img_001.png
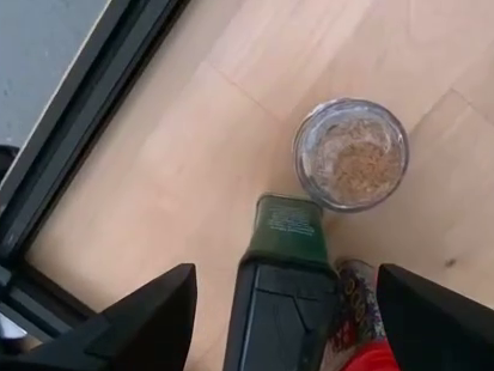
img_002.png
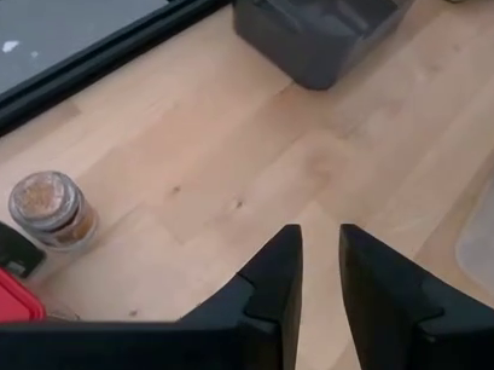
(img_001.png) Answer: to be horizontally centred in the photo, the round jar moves left.
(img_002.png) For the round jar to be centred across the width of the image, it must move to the right.
